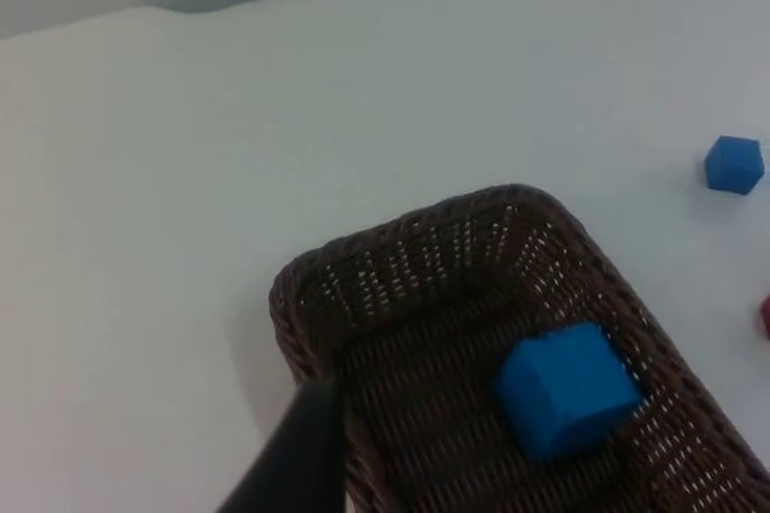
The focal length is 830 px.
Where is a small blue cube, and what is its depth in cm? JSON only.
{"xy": [563, 387], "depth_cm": 44.1}
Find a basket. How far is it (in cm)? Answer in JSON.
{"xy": [410, 309], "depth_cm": 52.6}
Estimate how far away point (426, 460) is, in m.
0.47
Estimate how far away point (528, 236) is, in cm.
52.1
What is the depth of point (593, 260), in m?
0.49
